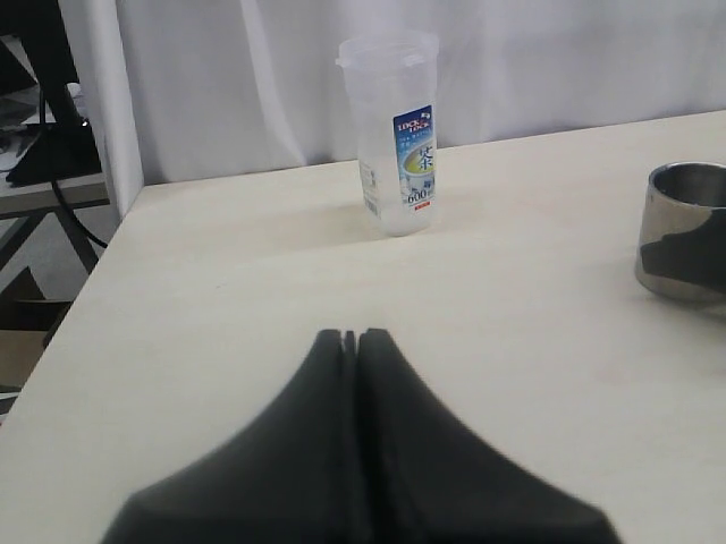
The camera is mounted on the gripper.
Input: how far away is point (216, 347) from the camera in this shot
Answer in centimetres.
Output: 42.2 cm
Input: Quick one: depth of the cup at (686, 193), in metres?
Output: 0.419 m
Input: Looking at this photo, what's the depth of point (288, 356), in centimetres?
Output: 40.3 cm
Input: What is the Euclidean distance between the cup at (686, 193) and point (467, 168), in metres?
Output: 0.247 m
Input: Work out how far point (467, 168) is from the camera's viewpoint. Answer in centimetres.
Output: 62.8 cm
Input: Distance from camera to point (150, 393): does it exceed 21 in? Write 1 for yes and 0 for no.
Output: 0
